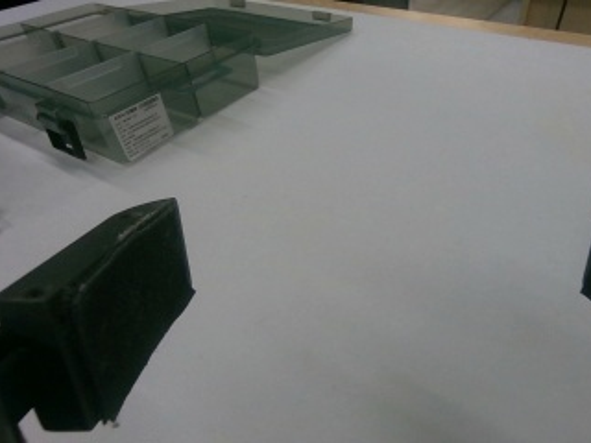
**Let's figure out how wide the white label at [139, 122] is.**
That'd be about 0.032 m.

